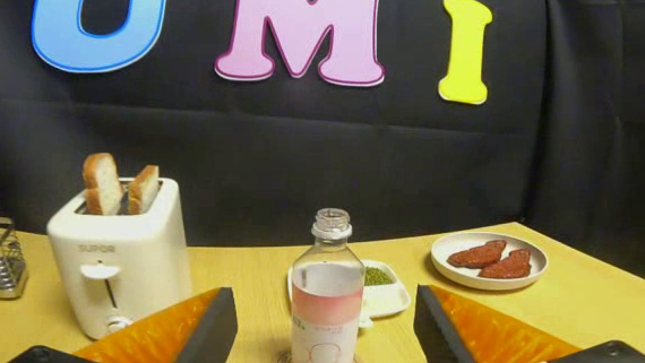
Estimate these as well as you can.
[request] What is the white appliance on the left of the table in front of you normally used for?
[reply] Toasting bread
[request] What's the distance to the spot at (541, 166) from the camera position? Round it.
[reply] Approx. 100cm
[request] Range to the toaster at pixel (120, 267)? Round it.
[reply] Approx. 29cm
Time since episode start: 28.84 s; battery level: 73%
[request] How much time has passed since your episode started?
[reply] 28.84 seconds
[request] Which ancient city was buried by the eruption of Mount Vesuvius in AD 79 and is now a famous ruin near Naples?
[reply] Pompeii
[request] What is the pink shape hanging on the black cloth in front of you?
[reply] It is a letter M.
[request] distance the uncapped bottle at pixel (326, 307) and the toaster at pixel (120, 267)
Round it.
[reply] Approx. 18cm
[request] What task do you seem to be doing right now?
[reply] You seem to be reaching to grasp the open bottle between your gripper fingers.
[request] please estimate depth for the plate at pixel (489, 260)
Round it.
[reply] Approx. 54cm
